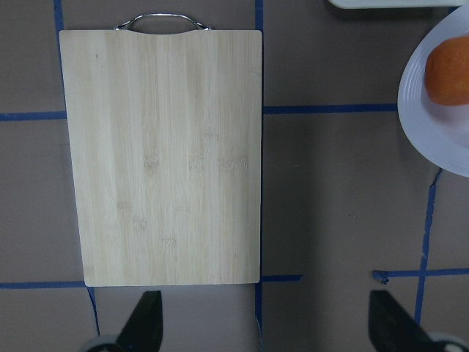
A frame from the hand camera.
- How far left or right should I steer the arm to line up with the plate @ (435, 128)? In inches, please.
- 9.6 in right.
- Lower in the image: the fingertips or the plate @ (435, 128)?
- The fingertips.
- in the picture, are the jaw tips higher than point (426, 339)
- Yes.
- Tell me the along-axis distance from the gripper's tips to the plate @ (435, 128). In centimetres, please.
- About 29.6 cm.
